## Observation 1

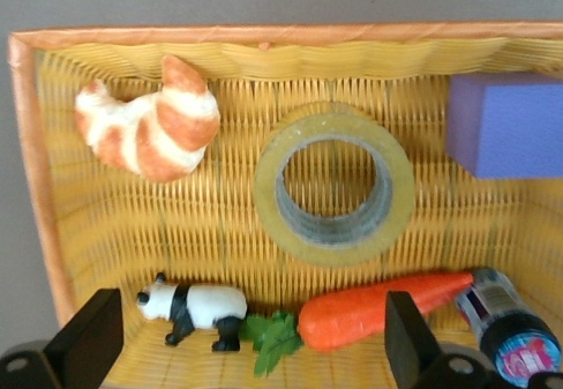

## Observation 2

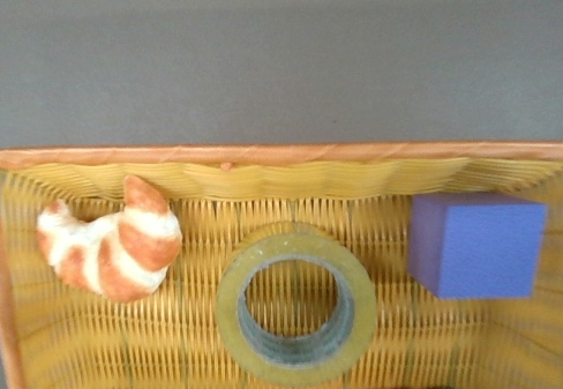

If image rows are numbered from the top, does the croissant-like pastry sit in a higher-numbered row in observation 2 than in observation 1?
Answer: yes
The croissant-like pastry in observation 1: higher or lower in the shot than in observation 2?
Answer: higher
